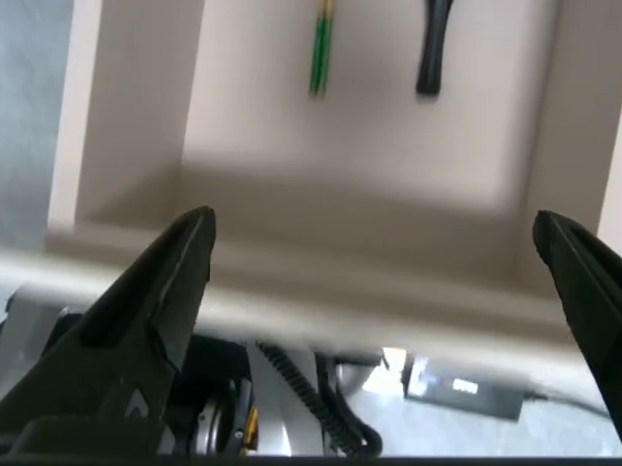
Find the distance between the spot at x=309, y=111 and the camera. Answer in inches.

Approximately 16.1 in.

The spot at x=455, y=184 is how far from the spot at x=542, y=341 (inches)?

Around 7.7 in, point to point.

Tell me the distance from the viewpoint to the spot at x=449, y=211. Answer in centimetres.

It's about 39.8 cm away.

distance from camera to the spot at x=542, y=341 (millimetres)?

Depth: 232 mm.

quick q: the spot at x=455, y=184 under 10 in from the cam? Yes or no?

no

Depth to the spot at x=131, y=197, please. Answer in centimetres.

The camera is 34.7 cm from the spot at x=131, y=197.

